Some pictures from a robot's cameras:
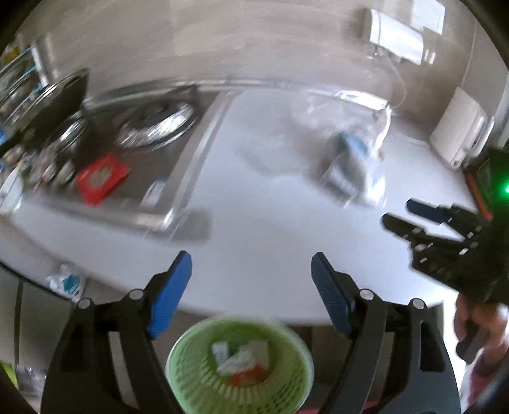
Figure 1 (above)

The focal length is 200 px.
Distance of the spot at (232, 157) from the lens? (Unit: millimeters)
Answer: Approximately 318 mm.
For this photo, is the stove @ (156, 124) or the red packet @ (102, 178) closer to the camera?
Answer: The red packet.
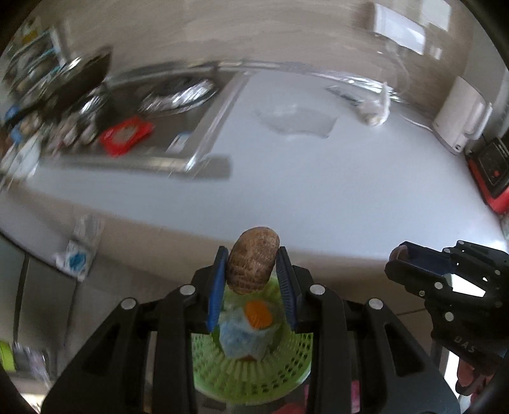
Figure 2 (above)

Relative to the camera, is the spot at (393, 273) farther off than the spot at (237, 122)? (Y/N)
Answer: N.
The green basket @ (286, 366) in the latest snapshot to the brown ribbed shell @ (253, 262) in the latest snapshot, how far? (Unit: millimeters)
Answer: Approximately 385 mm.
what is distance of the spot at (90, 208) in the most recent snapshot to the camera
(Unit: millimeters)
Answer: Approximately 236 mm.
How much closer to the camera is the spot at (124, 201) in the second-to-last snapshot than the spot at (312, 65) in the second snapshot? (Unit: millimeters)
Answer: 236 mm.
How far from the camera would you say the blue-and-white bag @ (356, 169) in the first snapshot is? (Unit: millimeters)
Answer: Approximately 254 mm.
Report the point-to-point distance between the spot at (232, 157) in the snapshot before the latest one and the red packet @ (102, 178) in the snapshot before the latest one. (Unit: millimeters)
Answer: Approximately 242 mm.
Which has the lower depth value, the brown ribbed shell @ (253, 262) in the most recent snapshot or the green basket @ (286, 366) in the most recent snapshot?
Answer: The brown ribbed shell.
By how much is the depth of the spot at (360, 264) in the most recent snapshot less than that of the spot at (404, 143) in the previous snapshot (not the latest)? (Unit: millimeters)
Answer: 175 mm.
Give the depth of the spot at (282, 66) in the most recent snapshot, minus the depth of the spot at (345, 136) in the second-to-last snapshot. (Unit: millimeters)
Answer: 239 mm.
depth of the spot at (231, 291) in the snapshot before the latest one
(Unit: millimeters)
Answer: Approximately 199 mm.
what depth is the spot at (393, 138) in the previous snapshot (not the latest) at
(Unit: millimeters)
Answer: Approximately 393 mm.
